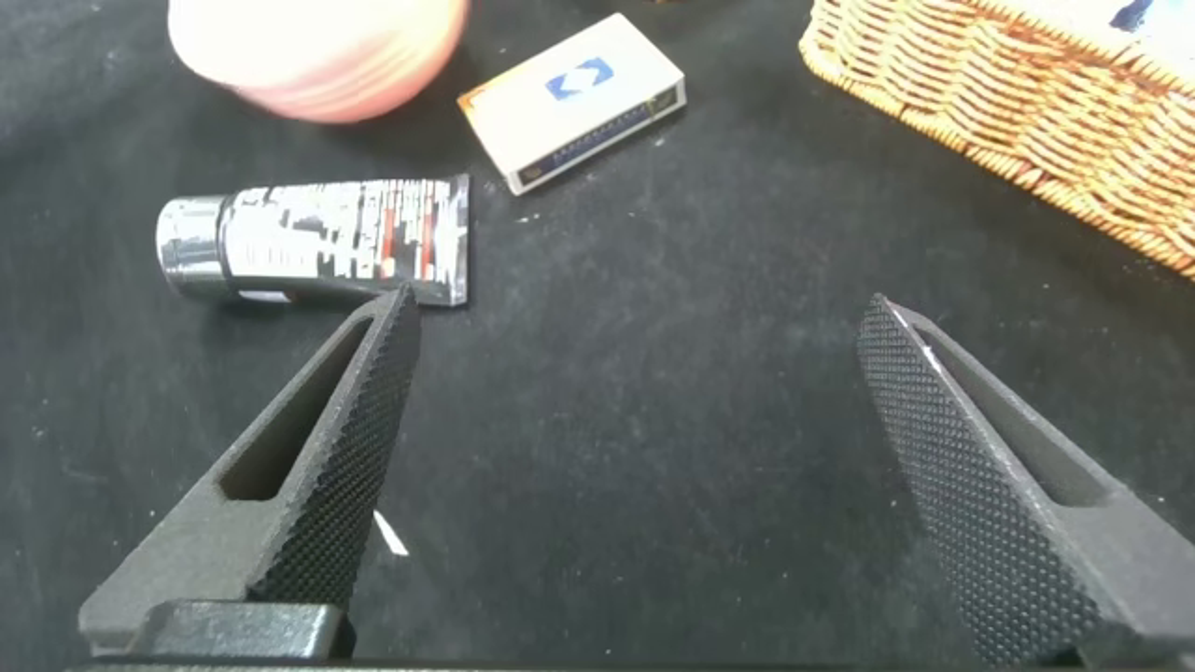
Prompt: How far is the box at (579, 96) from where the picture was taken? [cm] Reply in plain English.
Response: The box at (579, 96) appears at a camera distance of 28.7 cm.

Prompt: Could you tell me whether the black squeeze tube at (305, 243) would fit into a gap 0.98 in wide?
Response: Nope

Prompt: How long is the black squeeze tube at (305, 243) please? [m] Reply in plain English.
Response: Lengthwise, the black squeeze tube at (305, 243) comes in at around 0.130 m.

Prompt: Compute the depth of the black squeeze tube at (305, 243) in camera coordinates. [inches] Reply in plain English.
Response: The z-distance from the camera to the black squeeze tube at (305, 243) is 10.2 in.

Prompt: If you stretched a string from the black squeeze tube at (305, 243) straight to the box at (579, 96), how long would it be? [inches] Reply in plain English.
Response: From the black squeeze tube at (305, 243) to the box at (579, 96) it is 5.6 in.

